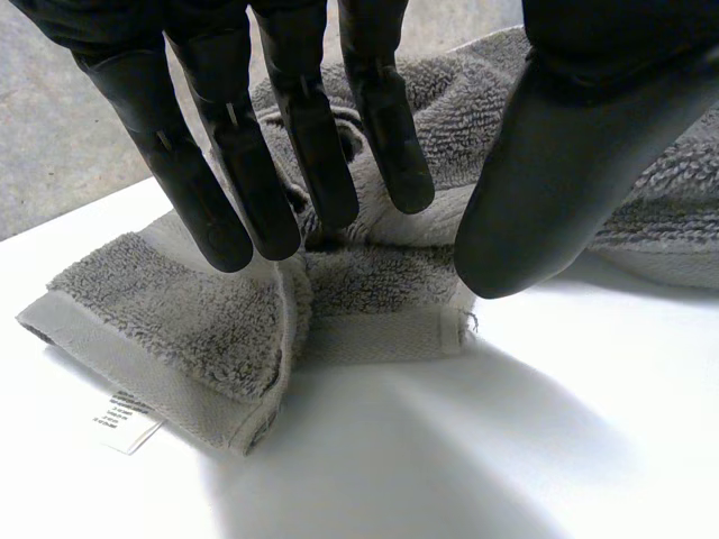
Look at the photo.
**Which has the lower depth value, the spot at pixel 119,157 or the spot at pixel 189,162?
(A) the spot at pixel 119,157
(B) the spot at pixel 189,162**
B

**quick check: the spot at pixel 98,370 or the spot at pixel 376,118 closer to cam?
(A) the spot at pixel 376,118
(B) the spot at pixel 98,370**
A

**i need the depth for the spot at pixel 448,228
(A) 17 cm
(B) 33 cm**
A

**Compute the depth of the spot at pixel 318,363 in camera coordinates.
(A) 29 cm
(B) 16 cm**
B

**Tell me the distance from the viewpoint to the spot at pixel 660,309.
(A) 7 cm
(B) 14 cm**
B

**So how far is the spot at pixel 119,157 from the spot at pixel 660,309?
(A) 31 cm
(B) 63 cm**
B

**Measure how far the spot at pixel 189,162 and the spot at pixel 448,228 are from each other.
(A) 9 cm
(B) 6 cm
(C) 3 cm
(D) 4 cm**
A

